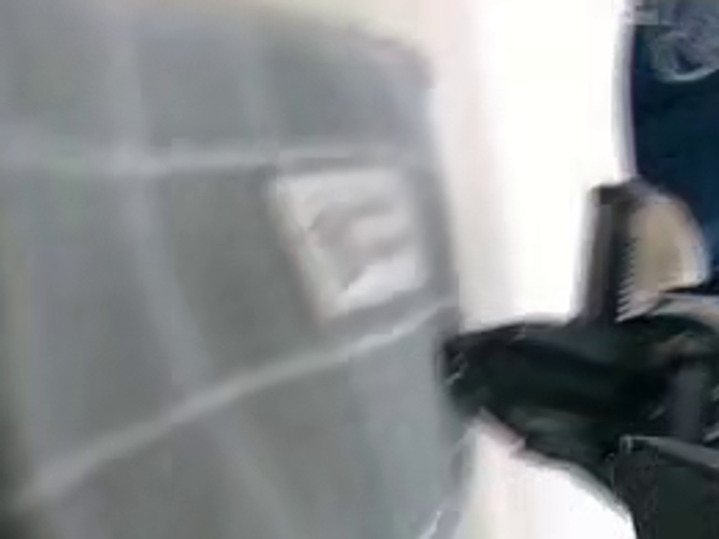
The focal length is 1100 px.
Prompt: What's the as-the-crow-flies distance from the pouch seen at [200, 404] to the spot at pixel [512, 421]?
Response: approx 0.157 metres

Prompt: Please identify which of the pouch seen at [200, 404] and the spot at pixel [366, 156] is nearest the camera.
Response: The pouch seen at [200, 404] is in front.

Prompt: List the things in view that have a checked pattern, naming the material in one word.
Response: Fabric

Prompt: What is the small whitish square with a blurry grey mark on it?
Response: It is a label on the grey checked item.

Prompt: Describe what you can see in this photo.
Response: A grey checked fabric item with a pale square label fills the left side of the blurry view. Dark gripper parts come in from the right, against a bright white background. Something dark blue is partly visible in the top right corner.

